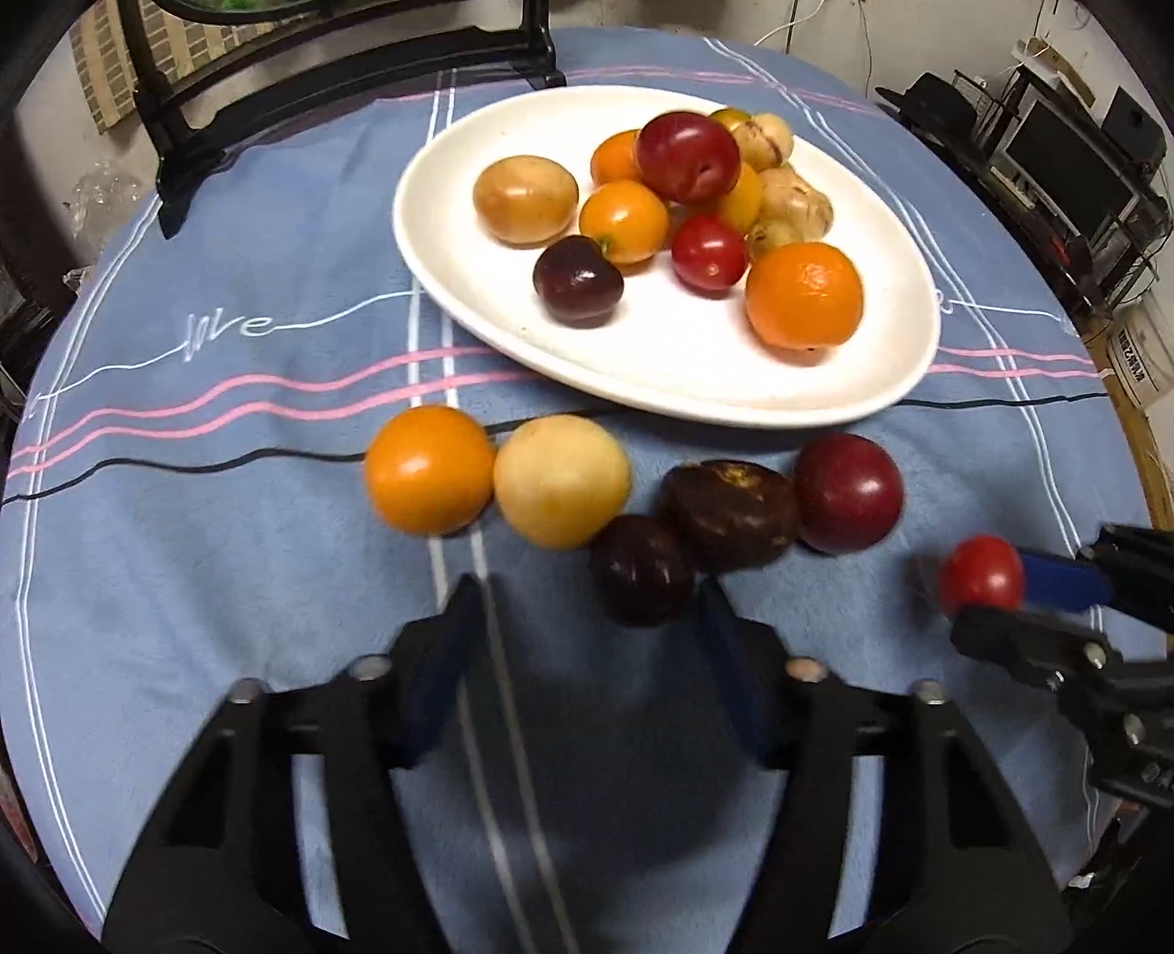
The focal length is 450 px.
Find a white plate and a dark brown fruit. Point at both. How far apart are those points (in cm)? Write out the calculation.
White plate: pixel (679, 352), depth ≈ 15.7 cm
Dark brown fruit: pixel (735, 514), depth ≈ 11.0 cm
Difference in the image plane ≈ 5.4 cm
Depth difference = 15.7 - 11.0 = 4.7 cm
Total distance = √(difference in the image plane² + depth difference²) = √(5.4² + 4.7²) = 7.2 cm
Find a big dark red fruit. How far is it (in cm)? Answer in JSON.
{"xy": [850, 492], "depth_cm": 11.4}
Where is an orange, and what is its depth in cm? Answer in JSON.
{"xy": [805, 293], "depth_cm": 13.0}
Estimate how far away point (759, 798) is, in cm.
10.4
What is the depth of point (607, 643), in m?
0.125
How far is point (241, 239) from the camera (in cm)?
18.9
